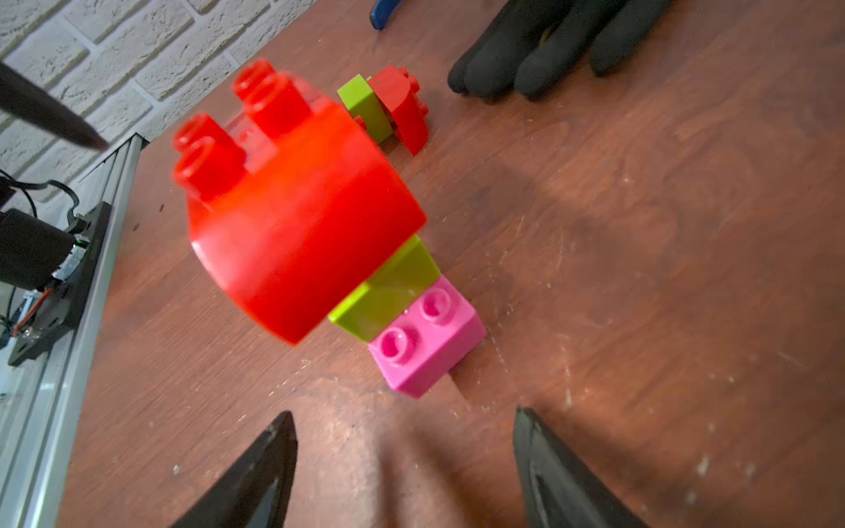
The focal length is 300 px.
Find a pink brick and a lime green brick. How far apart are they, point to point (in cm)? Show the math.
Pink brick: at (430, 338), depth ≈ 8.3 cm
Lime green brick: at (389, 291), depth ≈ 8.1 cm
Difference across the image ≈ 1.7 cm
Depth difference = 8.3 - 8.1 = 0.2 cm
Distance = √(difference across the image² + depth difference²) = √(1.7² + 0.2²) = 1.7 cm
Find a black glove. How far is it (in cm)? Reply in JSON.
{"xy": [538, 55], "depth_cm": 14.9}
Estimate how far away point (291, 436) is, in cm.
8.8
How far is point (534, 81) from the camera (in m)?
0.149
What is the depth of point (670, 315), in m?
0.093
